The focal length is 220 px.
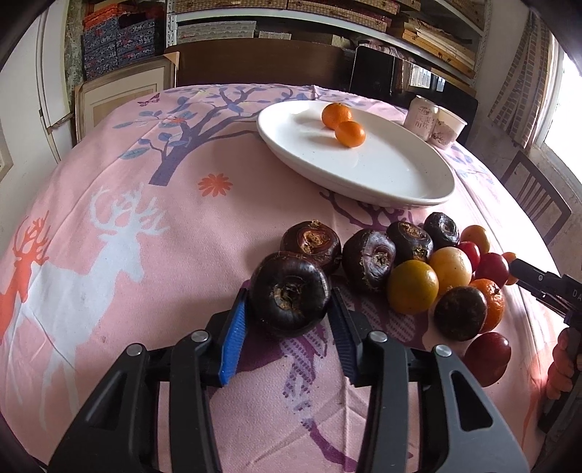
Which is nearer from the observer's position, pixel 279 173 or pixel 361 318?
pixel 361 318

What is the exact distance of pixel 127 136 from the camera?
24.7cm

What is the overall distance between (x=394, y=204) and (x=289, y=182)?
0.323ft

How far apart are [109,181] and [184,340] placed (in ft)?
0.700

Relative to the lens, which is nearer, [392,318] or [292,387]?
[292,387]

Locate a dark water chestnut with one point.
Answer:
(290,292)

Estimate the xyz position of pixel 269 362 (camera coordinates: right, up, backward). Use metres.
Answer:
(-0.010, -0.068, -0.110)

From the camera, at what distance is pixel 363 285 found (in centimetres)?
13.1

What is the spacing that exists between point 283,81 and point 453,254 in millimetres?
1115

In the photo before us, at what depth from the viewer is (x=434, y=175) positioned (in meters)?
0.245

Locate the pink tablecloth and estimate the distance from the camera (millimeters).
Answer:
[120, 226], 150 millimeters

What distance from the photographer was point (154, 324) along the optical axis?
0.111 m

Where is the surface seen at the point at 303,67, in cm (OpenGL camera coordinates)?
(7.7, 84.9, -86.4)

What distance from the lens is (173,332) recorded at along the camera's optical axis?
0.111 meters

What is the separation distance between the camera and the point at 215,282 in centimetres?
13.7

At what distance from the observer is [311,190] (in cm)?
20.5

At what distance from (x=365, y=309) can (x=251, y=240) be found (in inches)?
3.66

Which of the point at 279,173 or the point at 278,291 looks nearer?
the point at 278,291

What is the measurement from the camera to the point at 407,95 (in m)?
1.842
